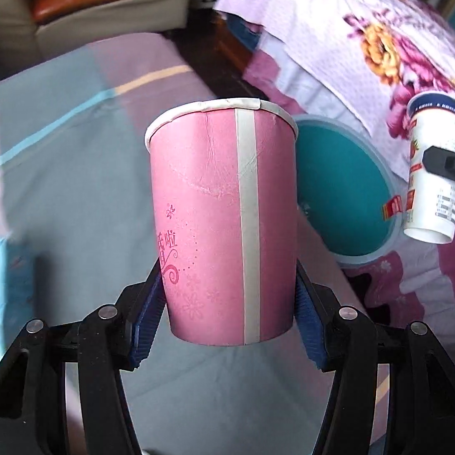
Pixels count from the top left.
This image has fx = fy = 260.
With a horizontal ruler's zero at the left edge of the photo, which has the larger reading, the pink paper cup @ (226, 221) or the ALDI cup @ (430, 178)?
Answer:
the ALDI cup
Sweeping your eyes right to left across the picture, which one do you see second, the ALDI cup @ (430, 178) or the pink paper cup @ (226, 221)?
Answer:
the pink paper cup
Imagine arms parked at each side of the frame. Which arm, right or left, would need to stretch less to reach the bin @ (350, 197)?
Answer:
right
